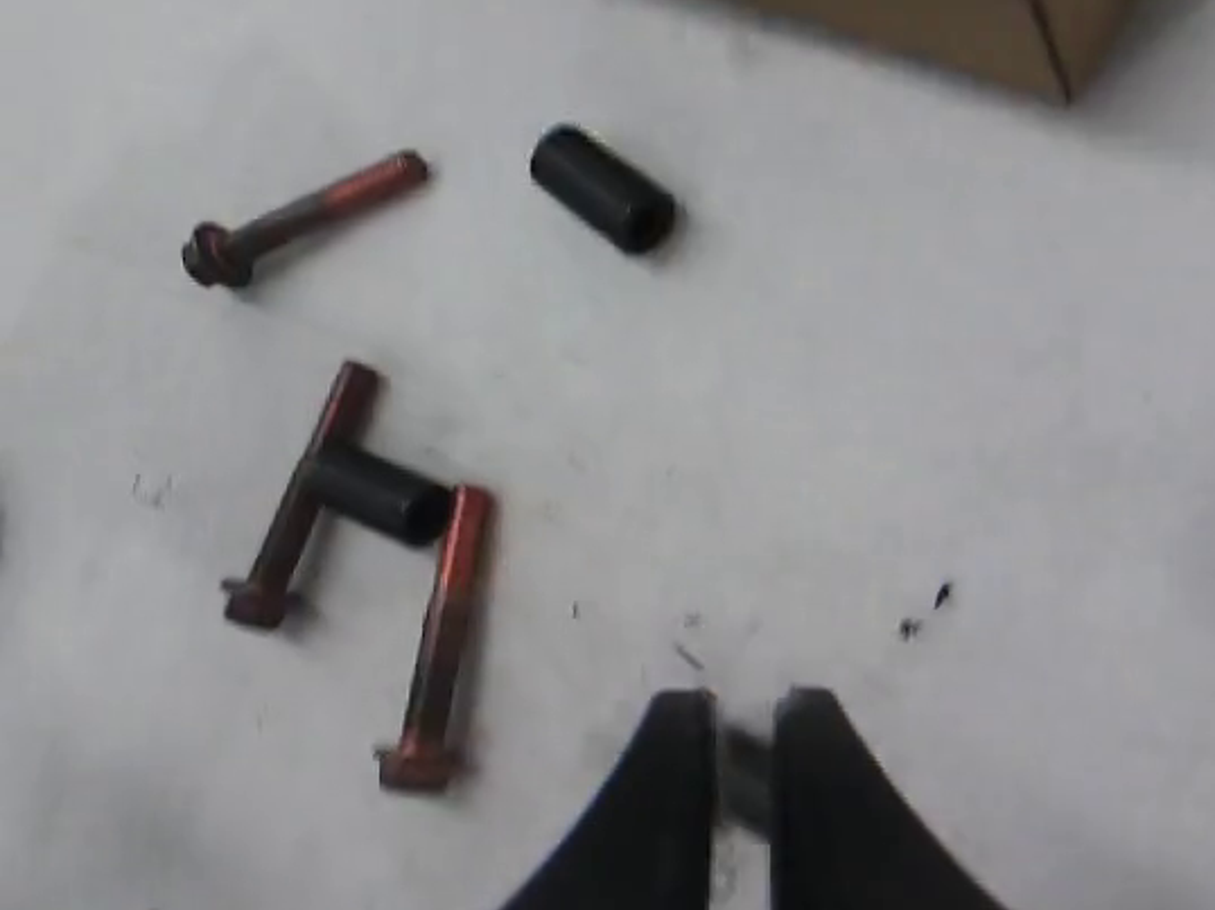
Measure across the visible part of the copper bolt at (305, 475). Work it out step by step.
Real size ≈ 7.2 cm
Edge pixels: (244, 624), (353, 361)
Apparent size = √((353 − 244)² + (624 − 361)²) = 285 px
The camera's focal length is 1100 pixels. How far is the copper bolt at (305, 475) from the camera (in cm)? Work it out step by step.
Distance from the camera = focal length × real size ÷ apparent size = 1100 × 7.2 ÷ 285 = 27.8 cm
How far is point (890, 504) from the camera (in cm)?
23.6
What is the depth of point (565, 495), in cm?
26.8
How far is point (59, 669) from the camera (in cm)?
32.6
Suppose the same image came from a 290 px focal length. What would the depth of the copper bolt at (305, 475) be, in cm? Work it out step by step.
Distance from the camera = focal length × real size ÷ apparent size = 290 × 7.2 ÷ 285 = 7.3 cm
